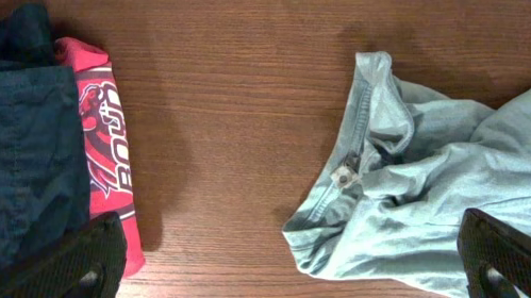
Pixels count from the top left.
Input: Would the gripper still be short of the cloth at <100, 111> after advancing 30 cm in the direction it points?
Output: No
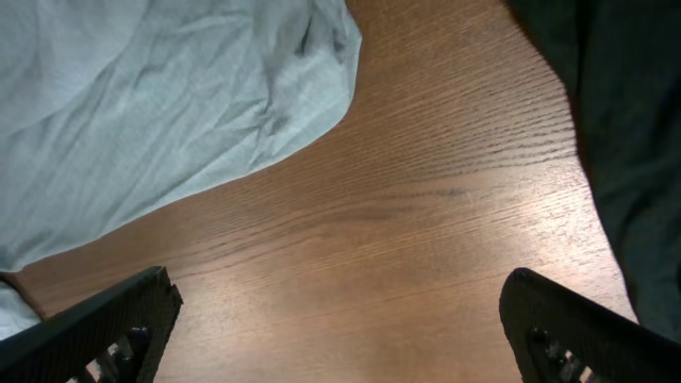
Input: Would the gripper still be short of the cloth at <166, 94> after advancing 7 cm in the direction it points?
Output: Yes
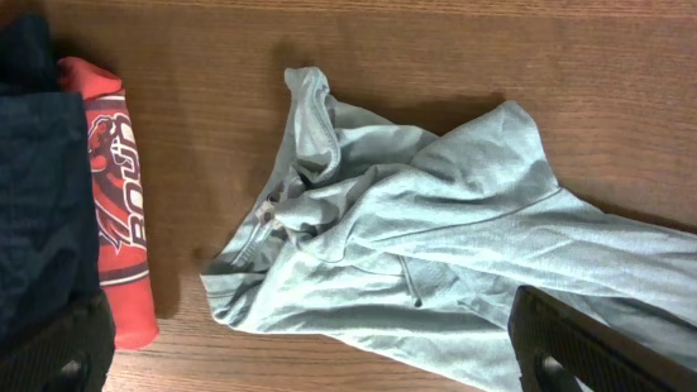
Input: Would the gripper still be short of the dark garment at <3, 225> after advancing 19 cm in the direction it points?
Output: No
